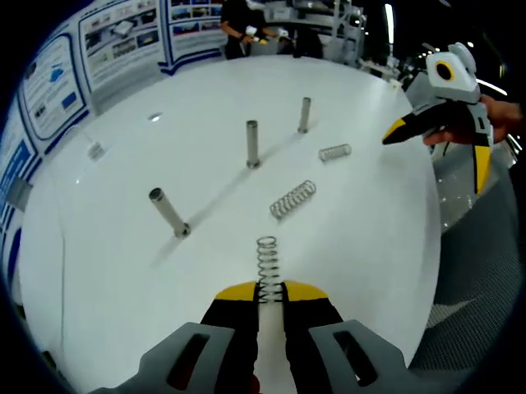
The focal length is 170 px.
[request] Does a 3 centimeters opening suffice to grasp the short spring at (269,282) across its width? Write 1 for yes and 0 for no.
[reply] 1
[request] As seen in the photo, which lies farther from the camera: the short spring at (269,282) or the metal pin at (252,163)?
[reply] the metal pin
